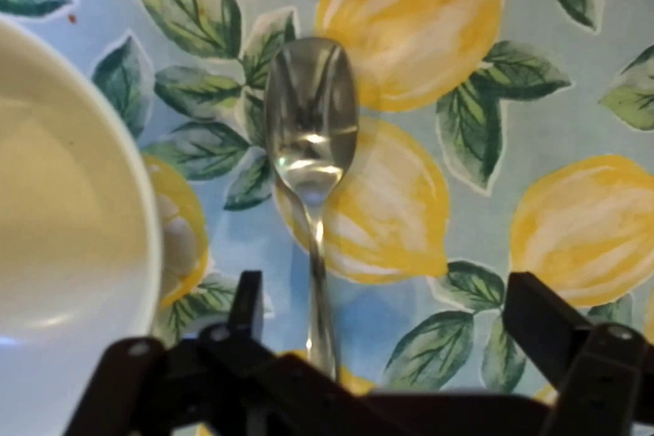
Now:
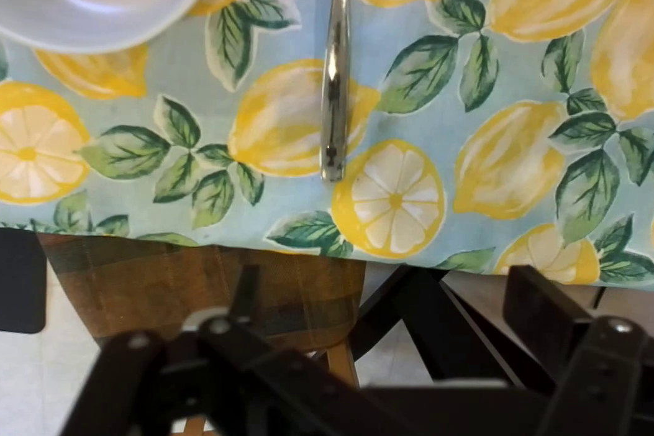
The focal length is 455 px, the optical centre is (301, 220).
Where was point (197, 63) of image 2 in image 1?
hidden
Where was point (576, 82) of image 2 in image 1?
hidden
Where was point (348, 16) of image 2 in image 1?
[331, 296]
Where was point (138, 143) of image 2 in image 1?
out of view
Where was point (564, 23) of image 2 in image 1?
[605, 280]
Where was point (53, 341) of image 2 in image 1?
out of view
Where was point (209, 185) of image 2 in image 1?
out of view
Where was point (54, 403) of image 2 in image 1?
out of view
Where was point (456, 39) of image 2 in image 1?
[471, 308]
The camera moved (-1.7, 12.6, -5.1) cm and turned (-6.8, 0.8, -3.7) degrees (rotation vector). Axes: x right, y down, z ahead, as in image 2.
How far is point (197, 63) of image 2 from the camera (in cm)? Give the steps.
Match in image 1: hidden, so can't triangulate
Depth: about 26.4 cm
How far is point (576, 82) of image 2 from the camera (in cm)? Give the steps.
Match in image 1: hidden, so can't triangulate
Depth: about 27.7 cm
